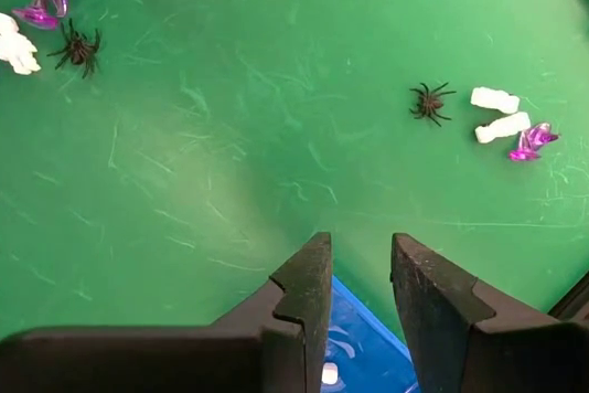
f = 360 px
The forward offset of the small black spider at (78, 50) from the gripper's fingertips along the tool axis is 6 inches.
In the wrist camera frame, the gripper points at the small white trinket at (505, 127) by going up.
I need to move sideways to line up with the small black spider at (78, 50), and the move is 7 inches left.
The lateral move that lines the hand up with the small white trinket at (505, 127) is 4 inches right.
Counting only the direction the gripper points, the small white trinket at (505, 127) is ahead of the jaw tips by 6 inches.
